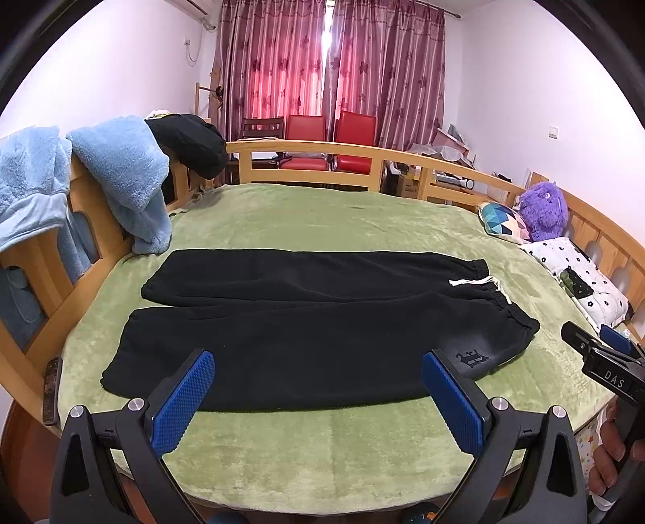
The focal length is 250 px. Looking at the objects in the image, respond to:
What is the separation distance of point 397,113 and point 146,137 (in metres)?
2.376

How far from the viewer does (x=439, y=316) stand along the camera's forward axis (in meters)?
0.469

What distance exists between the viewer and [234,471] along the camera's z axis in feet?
0.780

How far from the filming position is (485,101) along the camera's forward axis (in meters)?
1.440

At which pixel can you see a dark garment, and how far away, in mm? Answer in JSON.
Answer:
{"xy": [190, 141], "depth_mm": 696}

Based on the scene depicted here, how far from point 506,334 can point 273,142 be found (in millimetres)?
1170

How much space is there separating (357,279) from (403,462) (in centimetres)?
42.1

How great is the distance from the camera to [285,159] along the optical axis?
6.004 ft

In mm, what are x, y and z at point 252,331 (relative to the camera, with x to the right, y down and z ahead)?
(-120, 91, 429)

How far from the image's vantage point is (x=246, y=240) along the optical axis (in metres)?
0.735

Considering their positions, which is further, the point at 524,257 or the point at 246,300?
the point at 524,257

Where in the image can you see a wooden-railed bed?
(363, 159)

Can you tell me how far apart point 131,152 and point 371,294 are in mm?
695

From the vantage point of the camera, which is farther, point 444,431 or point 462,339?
point 462,339

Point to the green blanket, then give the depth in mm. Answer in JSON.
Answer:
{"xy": [323, 218], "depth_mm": 908}

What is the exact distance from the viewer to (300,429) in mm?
302

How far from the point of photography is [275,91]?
1.857m

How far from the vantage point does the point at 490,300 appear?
1.825 feet

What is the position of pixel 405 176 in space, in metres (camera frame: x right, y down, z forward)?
(0.718, -0.866, 1.842)

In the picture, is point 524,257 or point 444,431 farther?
point 524,257
